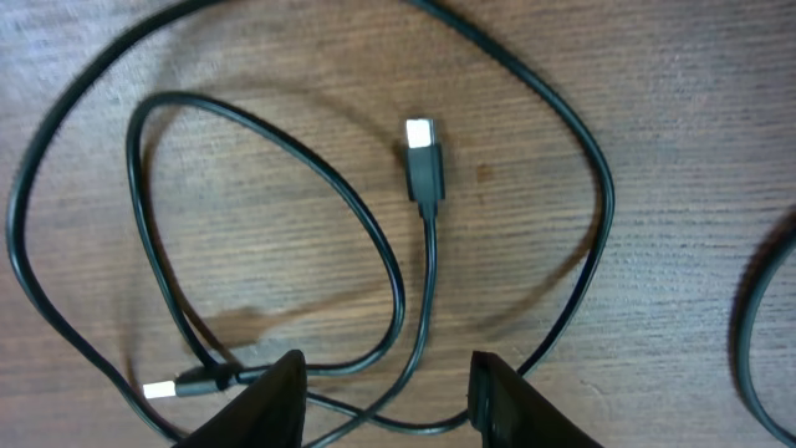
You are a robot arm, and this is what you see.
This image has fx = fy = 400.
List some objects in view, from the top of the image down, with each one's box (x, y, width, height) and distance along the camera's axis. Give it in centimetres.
black USB cable: [6, 0, 608, 447], 11.4 cm
black USB cable: [730, 212, 66, 236], 12.9 cm

